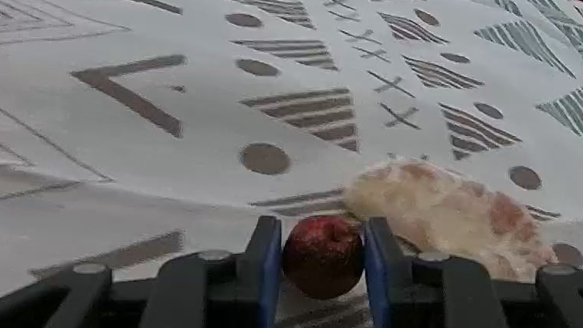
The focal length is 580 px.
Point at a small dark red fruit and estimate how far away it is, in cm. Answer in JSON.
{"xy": [324, 260], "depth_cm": 13.3}
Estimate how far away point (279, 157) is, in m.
0.217
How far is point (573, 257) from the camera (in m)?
0.223
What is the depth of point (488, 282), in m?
0.092
